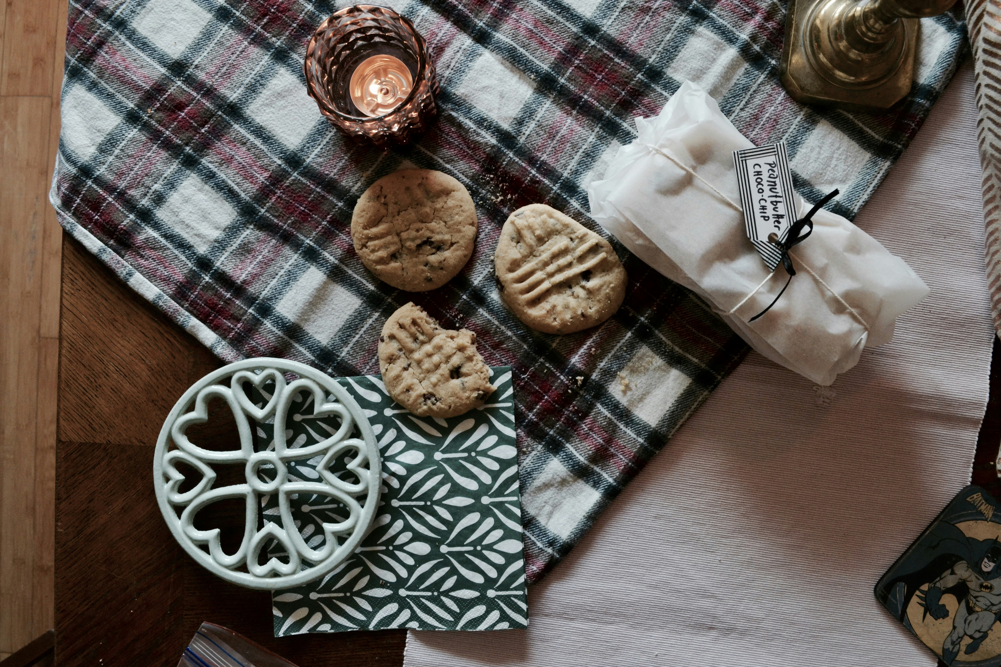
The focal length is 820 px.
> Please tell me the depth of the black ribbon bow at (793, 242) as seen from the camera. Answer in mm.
approx. 423 mm
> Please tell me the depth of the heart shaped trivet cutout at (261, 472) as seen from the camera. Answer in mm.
approx. 473 mm
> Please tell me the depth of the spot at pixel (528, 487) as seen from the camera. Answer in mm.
approx. 474 mm
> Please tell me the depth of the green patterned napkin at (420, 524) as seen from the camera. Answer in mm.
approx. 472 mm
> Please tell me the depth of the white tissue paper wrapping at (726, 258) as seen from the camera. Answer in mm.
approx. 436 mm
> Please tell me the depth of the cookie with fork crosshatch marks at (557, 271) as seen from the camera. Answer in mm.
approx. 466 mm
